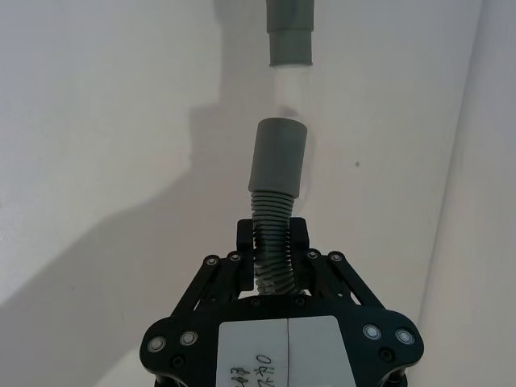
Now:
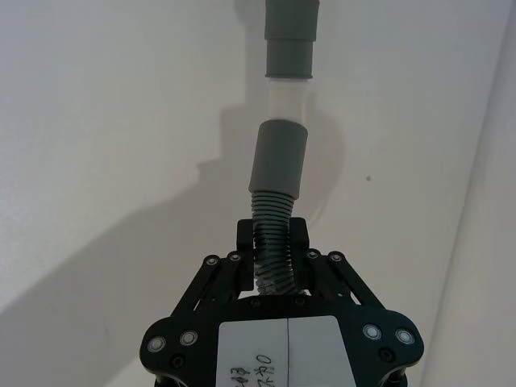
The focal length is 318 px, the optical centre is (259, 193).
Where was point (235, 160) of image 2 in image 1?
[238, 145]
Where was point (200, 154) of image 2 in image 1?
[206, 139]
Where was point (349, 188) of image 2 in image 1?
[342, 171]
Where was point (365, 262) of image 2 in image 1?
[358, 240]
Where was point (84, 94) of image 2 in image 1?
[99, 84]
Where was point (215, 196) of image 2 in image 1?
[221, 179]
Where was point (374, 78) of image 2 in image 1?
[362, 69]
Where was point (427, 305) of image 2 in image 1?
[415, 281]
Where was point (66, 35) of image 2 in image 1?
[83, 29]
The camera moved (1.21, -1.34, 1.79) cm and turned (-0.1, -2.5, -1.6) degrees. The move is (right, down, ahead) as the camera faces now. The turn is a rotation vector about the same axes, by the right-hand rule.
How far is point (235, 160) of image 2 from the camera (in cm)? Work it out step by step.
Same point in image 1: (238, 145)
Lens distortion: small
With the camera's turn undone = (238, 145) rotated by (0.1, 2.5, 1.6) degrees = (253, 144)
Shift in x = 253 - 235 = 18 px
Pixels from centre = 253 - 259 = -6 px
Depth = (focal length * move right - pixels from centre * move ahead) / shift = (318 * 1.21 - (-6) * 1.79) / 18 = (384.78 - (-10.74)) / 18 = 395.52 / 18 = 22.0 cm
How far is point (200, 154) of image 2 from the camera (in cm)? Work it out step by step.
Same point in image 1: (206, 139)
Lens distortion: small
With the camera's turn undone = (206, 139) rotated by (0.1, 2.5, 1.6) degrees = (222, 138)
Shift in x = 222 - 200 = 22 px
Pixels from centre = 222 - 259 = -37 px
Depth = (focal length * move right - pixels from centre * move ahead) / shift = (318 * 1.21 - (-37) * 1.79) / 22 = (384.78 - (-66.23)) / 22 = 451.01 / 22 = 20.5 cm
